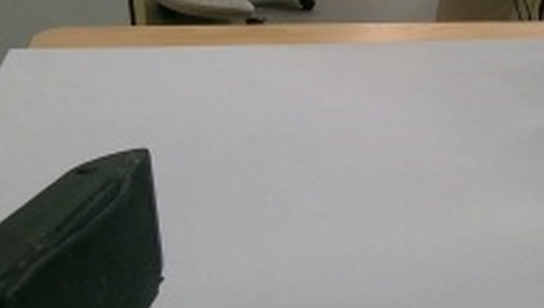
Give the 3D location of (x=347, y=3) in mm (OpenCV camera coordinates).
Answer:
(314, -619, 2257)

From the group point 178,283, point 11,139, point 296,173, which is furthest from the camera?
point 11,139

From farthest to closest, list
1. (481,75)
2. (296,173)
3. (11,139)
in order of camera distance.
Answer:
(481,75)
(11,139)
(296,173)

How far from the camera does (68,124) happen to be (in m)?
0.346

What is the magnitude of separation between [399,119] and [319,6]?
1950 mm

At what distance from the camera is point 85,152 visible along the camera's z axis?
0.321m

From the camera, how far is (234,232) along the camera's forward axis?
0.269m

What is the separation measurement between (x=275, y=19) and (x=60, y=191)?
2.053 metres

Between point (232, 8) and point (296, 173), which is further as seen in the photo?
point (232, 8)

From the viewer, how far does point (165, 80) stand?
0.396 m

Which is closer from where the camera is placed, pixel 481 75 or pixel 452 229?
pixel 452 229

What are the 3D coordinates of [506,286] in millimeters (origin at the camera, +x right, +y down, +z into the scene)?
(105, 60, 239)

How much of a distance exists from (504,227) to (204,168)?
0.162 metres

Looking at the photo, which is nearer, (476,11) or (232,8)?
(476,11)

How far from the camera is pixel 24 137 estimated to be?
13.12 inches

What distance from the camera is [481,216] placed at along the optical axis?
278 mm

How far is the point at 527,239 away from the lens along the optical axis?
10.37 inches

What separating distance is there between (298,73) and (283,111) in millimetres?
59

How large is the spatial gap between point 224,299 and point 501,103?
254 mm

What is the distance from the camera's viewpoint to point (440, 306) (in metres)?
0.230

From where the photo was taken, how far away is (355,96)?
385 millimetres

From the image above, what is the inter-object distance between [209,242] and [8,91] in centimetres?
19.4

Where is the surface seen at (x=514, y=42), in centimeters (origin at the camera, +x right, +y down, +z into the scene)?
(22.3, -10.3, 48.4)
